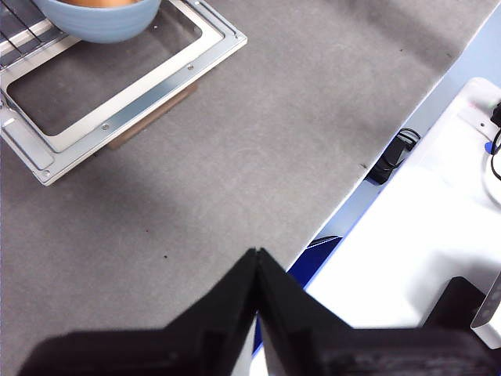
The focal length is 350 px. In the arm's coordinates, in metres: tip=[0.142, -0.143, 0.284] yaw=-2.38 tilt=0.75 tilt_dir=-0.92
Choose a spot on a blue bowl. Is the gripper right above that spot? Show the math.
Blue bowl: at (98, 25)
Going straight down, the gripper lands at: (233, 315)
Offset right in the image ≈ -0.137 m
Offset up in the image ≈ 0.256 m
Image right, in the arm's axes = (cos(yaw), sin(yaw)) = (cos(-2.38), sin(-2.38)) = (-0.724, -0.690)
Image up, in the arm's axes = (-sin(yaw), cos(yaw)) = (0.690, -0.724)
Move = offset right * image right + offset up * image up = -0.137 * (-0.724, -0.690) + 0.256 * (0.690, -0.724) = (0.276, -0.091) m
Goal = tip + move = (0.142, -0.143) + (0.276, -0.091) = (0.418, -0.234) m
Length of the move = sqrt(0.276^2 + (-0.091)^2) = 0.291 m
Lined up (within 0.02 m)? 0.291 >= 0.02, so no
